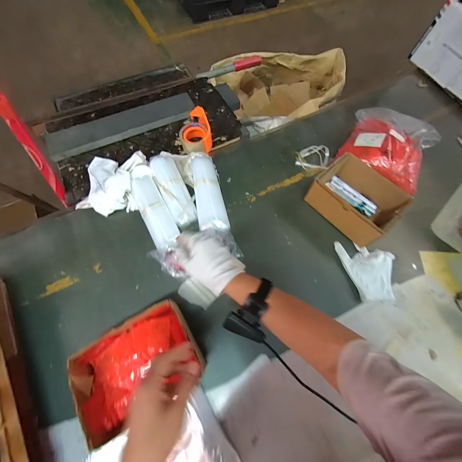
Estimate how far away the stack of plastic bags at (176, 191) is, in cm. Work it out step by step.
Opposite edges: (156, 155), (190, 224)
Actual size ≈ 21.3 cm
Size in the image = √((190 - 156)² + (224 - 155)²) = 77 px
Focal length ≈ 220 px
Depth = focal length · actual size / size in the image = 220 · 21.3 / 77 = 60.9 cm
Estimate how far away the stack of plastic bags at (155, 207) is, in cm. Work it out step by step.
Opposite edges: (134, 168), (170, 247)
Actual size ≈ 22.8 cm
Size in the image = √((170 - 134)² + (247 - 168)²) = 87 px
Depth = focal length · actual size / size in the image = 220 · 22.8 / 87 = 57.7 cm
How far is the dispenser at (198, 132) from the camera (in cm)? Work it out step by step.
Opposite edges: (196, 106), (196, 152)
Actual size ≈ 14.4 cm
Size in the image = 152 - 106 = 46 px
Depth = focal length · actual size / size in the image = 220 · 14.4 / 46 = 68.9 cm
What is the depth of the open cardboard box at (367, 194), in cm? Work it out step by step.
Opposite edges: (323, 170), (390, 227)
Actual size ≈ 23.4 cm
Size in the image = √((390 - 323)² + (227 - 170)²) = 88 px
Depth = focal length · actual size / size in the image = 220 · 23.4 / 88 = 58.5 cm
